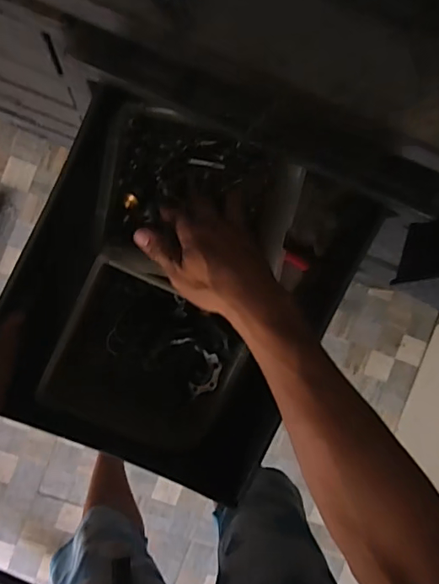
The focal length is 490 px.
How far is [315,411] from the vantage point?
0.393 m

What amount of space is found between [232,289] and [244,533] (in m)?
0.444

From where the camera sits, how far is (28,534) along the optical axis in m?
1.181

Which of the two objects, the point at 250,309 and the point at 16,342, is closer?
the point at 250,309

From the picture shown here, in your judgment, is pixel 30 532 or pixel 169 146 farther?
pixel 30 532

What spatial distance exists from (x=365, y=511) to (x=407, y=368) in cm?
100.7

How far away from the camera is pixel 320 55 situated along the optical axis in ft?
1.047

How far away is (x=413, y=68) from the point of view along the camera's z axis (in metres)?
0.335

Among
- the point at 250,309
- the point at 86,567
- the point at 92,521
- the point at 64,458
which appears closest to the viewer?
the point at 250,309

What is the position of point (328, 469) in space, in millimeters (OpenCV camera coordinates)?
(80, 131, 383)

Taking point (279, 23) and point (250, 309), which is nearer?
point (279, 23)

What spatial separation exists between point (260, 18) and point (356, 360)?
1081 millimetres

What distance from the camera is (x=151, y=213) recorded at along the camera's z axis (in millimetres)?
546

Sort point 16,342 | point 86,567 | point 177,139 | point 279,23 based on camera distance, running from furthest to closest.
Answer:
1. point 86,567
2. point 177,139
3. point 16,342
4. point 279,23

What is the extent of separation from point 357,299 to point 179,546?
2.442 ft

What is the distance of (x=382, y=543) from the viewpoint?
357 mm

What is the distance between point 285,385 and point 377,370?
96.2cm

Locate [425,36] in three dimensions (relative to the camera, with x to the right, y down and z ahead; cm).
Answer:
(13.8, -17.2, 33.1)

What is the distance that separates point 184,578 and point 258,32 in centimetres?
124.6

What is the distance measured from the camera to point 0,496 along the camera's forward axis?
1158mm

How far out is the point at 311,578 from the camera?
1.984ft

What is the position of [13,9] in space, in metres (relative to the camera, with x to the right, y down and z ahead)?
(-0.171, -0.235, 0.385)

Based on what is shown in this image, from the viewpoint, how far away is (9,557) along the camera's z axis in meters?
1.173
